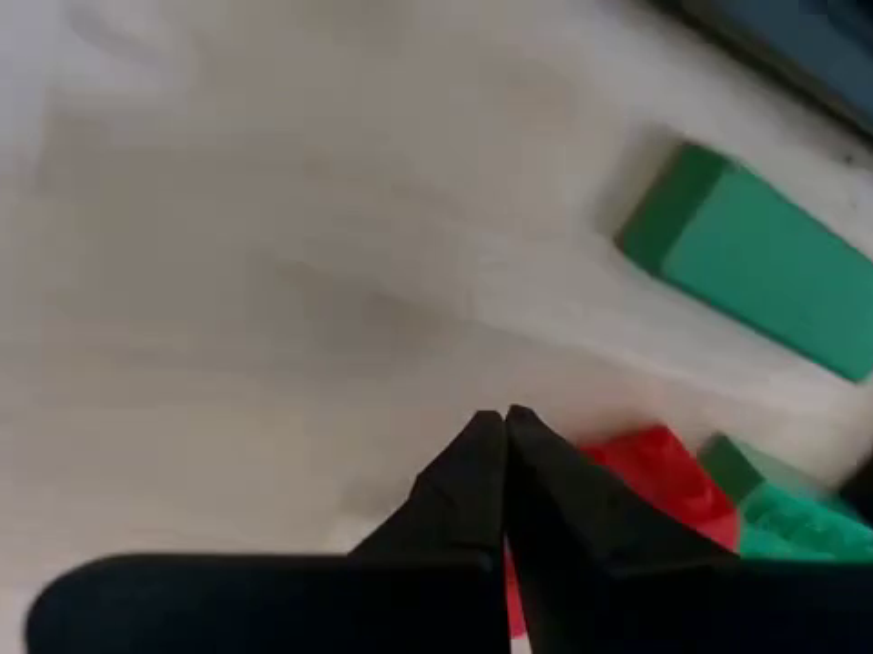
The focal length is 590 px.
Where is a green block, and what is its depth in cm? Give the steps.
Pixel: (717, 235)
Endpoints: (743, 321), (812, 219)
Apparent size = √((812 − 743)² + (321 − 219)²) = 123 px
Real size ≈ 2.3 cm
Distance from the camera = focal length × real size ÷ apparent size = 590 × 2.3 ÷ 123 = 11.0 cm
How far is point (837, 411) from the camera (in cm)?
16.5
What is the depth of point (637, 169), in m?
0.11
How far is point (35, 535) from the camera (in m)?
0.12
